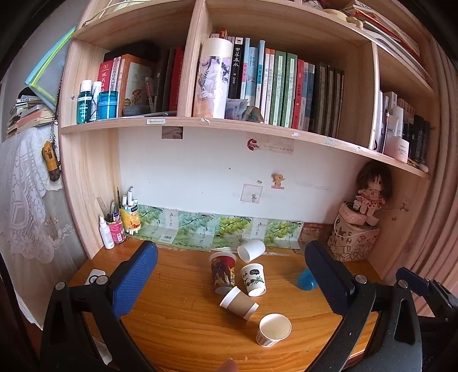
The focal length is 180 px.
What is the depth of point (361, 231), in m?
0.523
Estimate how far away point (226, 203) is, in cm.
67.0
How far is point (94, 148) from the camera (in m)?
0.453
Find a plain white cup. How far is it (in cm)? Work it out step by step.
Pixel: (251, 250)
Endpoints: (246, 242), (256, 258)
Span in the image = √((256 − 246)² + (258 − 242)²) = 19 px
True span ≈ 6.6 cm
Distance = focal length × true span / span in the image = 180 × 6.6 / 19 = 62.5 cm
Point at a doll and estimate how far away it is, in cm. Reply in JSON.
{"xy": [370, 198], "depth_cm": 52.5}
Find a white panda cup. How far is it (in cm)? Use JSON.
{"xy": [253, 279], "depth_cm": 45.0}
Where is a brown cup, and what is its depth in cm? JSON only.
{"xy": [240, 302], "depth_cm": 37.2}
